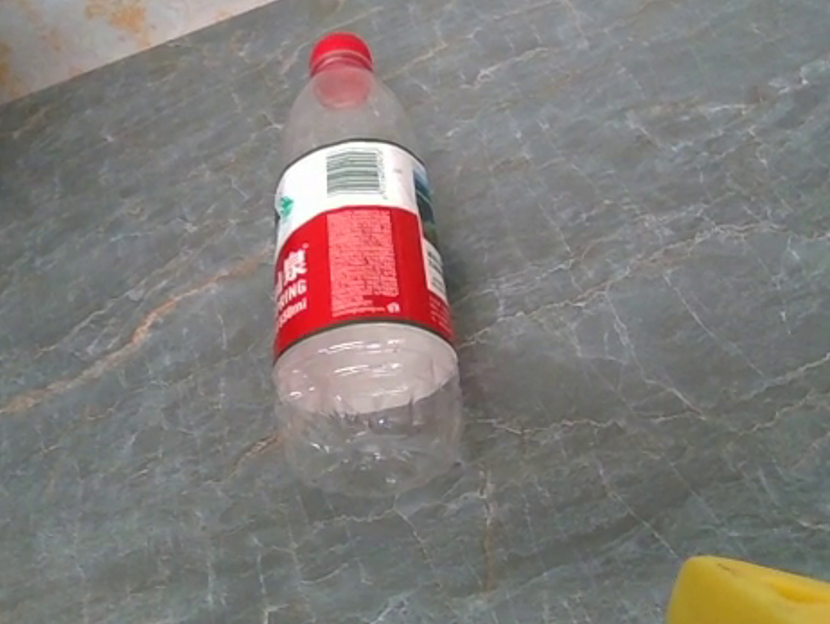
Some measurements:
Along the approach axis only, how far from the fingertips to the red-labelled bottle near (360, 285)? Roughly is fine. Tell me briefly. 15 centimetres from the fingertips.
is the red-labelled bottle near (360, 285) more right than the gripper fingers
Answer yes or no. yes
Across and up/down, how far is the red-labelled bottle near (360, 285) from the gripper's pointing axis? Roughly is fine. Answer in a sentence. Move 1 centimetre right and 2 centimetres down.
